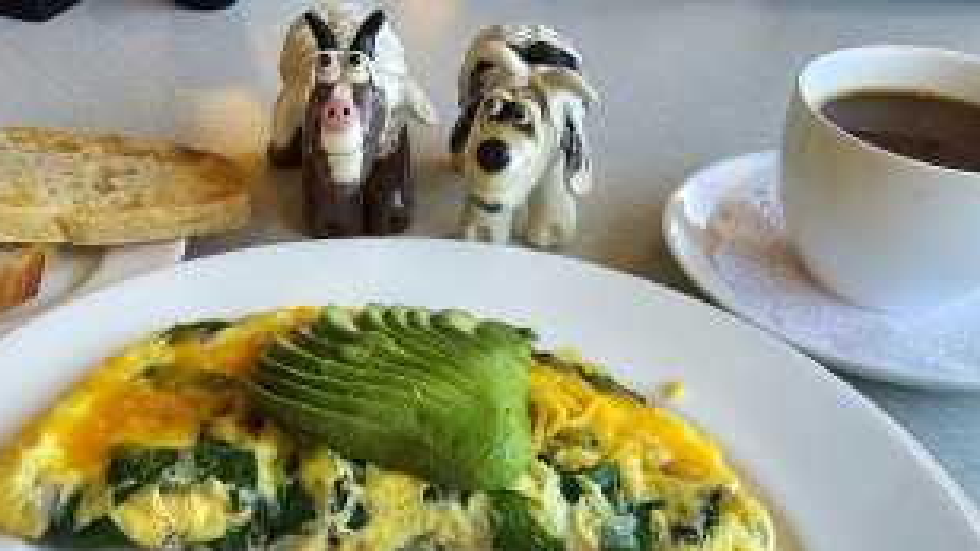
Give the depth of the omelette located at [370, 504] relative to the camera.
about 39 centimeters

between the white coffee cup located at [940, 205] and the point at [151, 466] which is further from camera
the white coffee cup located at [940, 205]

